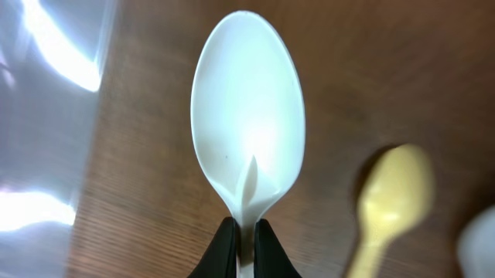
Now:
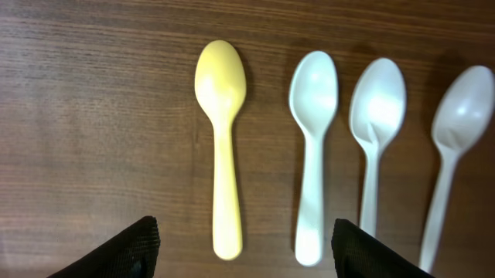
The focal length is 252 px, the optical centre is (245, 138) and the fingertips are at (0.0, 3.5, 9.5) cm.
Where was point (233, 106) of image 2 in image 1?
[399, 221]
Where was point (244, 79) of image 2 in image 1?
[421, 196]
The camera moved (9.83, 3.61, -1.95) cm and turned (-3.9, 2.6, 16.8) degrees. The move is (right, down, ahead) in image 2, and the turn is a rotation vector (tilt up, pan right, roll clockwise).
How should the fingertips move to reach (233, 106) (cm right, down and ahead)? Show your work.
In image 1: (399, 221)
Lens distortion: small
With the camera's turn undone = (399, 221) rotated by (3.9, -2.6, -16.8) degrees = (396, 157)
Parallax in x = 396 - 233 = 163 px
Pixels from centre = 396 - 245 = 151 px
Depth = (focal length * move right - pixels from centre * move ahead) / parallax = (252 * 9.83 - 151 * (-1.95)) / 163 = (2477.16 - (-294.45)) / 163 = 2771.61 / 163 = 17.0 cm
Right of the camera = (x - centre x) * depth / focal length = (233 - 245) * 17.0 / 252 = -0.8 cm
Down from the camera = (y - centre y) * depth / focal length = (106 - 138) * 17.0 / 252 = -2.2 cm
Offset = (right, down, depth) - fingertips = (-0.8, -2.2, 17.0) - (0.0, 3.5, 9.5) = (-0.8, -5.7, 7.5) cm
Would closing now pinch that exact spot? no
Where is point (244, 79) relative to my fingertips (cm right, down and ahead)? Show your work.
In image 1: (421, 196)
Lens distortion: small
With the camera's turn undone = (421, 196) rotated by (3.9, -2.6, -16.8) degrees = (410, 127)
Parallax in x = 410 - 244 = 166 px
Pixels from centre = 410 - 245 = 165 px
Depth = (focal length * move right - pixels from centre * move ahead) / parallax = (252 * 9.83 - 165 * (-1.95)) / 166 = (2477.16 - (-321.75)) / 166 = 2798.91 / 166 = 16.9 cm
Right of the camera = (x - centre x) * depth / focal length = (244 - 245) * 16.9 / 252 = -0.1 cm
Down from the camera = (y - centre y) * depth / focal length = (79 - 138) * 16.9 / 252 = -4.0 cm
Offset = (right, down, depth) - fingertips = (-0.1, -4.0, 16.9) - (0.0, 3.5, 9.5) = (-0.1, -7.5, 7.4) cm
Would closing now pinch that exact spot? no
